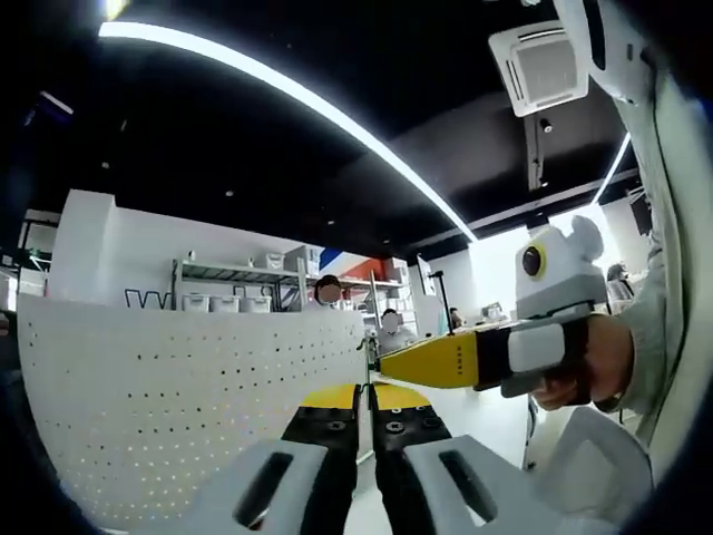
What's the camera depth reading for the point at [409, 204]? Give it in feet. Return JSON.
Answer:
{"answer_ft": 12.3}
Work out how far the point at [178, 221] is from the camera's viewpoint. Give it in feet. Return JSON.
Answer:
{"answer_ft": 7.3}
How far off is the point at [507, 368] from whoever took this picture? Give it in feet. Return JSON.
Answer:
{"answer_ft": 0.3}
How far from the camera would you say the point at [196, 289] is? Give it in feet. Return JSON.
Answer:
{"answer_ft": 7.5}
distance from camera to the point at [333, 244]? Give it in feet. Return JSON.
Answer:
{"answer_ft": 14.1}
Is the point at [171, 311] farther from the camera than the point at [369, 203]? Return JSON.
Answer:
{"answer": false}
